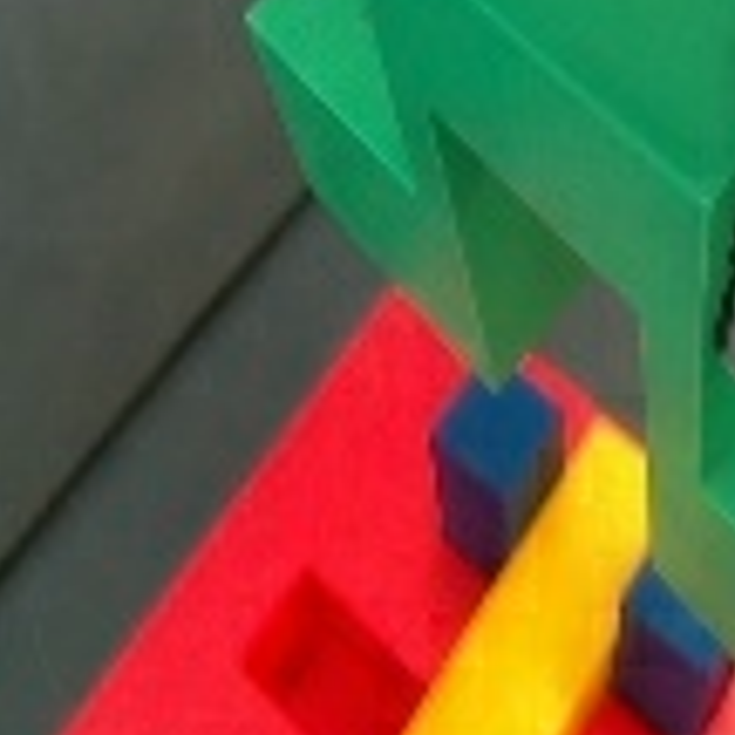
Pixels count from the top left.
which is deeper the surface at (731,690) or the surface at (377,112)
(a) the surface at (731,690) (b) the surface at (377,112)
(a)
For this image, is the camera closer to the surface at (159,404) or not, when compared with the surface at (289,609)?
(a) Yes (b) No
(b)
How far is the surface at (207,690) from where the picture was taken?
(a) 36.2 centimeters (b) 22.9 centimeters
(a)
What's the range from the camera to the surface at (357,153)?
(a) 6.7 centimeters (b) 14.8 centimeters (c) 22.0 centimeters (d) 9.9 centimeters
(c)
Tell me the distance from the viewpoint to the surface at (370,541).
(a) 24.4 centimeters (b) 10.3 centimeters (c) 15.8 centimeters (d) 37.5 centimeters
(d)
